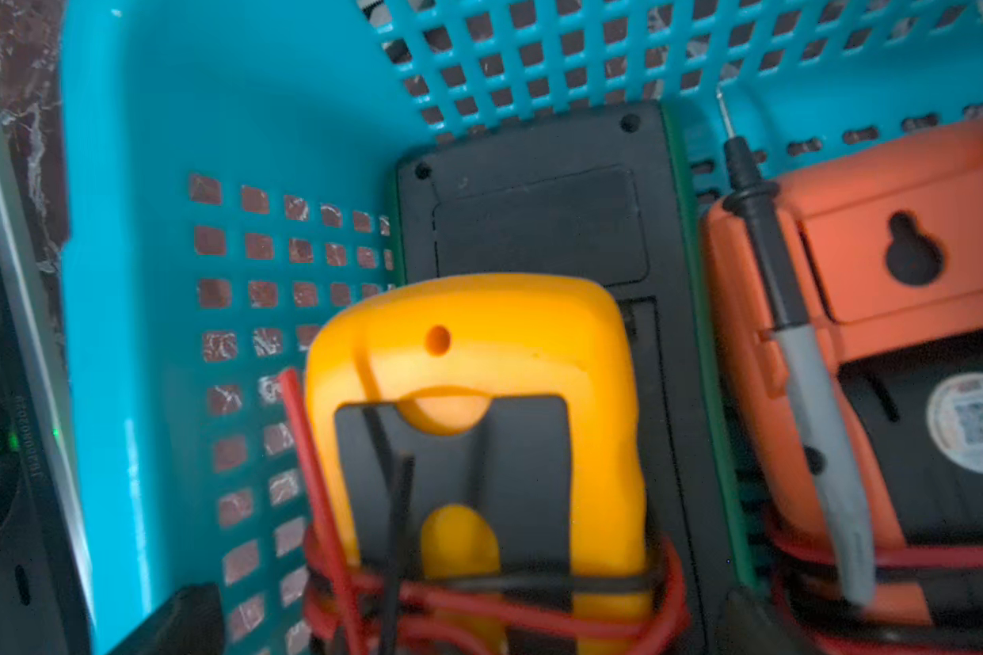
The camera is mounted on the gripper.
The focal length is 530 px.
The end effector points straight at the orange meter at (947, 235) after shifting four inches right and two inches up.
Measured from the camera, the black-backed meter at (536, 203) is six inches away.
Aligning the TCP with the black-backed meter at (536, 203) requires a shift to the right.
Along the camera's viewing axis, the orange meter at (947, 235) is five inches out.
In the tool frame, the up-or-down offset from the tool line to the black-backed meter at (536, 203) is two inches up.
